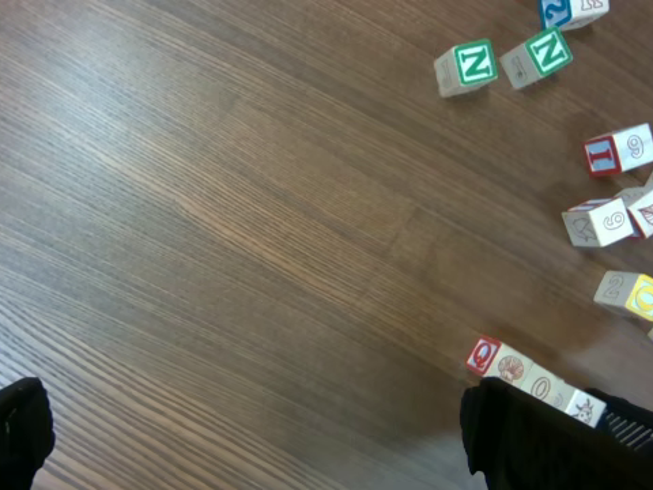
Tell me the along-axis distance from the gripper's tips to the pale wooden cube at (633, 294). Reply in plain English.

Along the tool axis, the pale wooden cube at (633, 294) sits beyond the tool tip by 0.216 m.

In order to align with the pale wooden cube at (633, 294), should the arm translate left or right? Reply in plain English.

The pale wooden cube at (633, 294) is positioned to the gripper's right.

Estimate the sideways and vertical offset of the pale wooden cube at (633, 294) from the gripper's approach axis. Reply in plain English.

The alignment correction needed for the pale wooden cube at (633, 294) in the gripper's frame is 0.286 m to the right and 0.110 m down.

